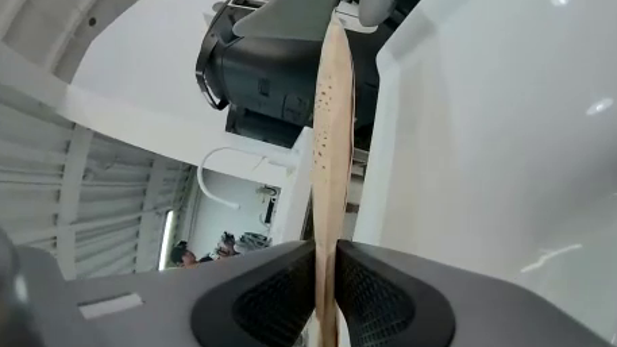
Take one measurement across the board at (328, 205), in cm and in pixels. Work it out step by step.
Real span ≈ 1.7 cm
Opposite edges: (312, 205), (346, 207)
Apparent span = √((346 - 312)² + (207 - 205)²) = 34 px
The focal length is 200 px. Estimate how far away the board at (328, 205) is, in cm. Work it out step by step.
Distance from the camera = focal length × real span / apparent span = 200 × 1.7 / 34 = 10.0 cm
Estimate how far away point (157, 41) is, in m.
1.870
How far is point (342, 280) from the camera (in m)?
0.097
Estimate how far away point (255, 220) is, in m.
3.784
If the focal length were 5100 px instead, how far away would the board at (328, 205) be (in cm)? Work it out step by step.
Distance from the camera = focal length × real span / apparent span = 5100 × 1.7 / 34 = 255.0 cm
